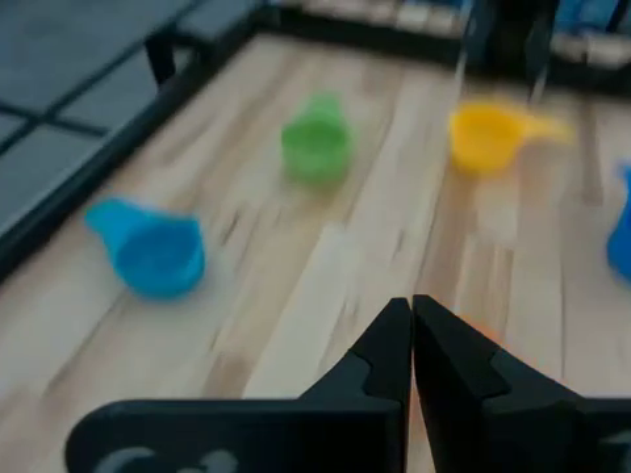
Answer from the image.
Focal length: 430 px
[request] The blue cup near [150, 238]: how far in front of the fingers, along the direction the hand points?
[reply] 22.9 centimeters forward.
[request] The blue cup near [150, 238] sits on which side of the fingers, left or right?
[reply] Hmm, left.
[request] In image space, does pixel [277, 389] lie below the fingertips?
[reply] Yes.
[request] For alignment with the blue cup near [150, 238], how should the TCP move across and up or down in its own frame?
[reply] You'd move 19.0 centimeters left and 6.1 centimeters down.
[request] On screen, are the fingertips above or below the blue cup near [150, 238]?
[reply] The fingertips appear below the blue cup near [150, 238] in the frame.
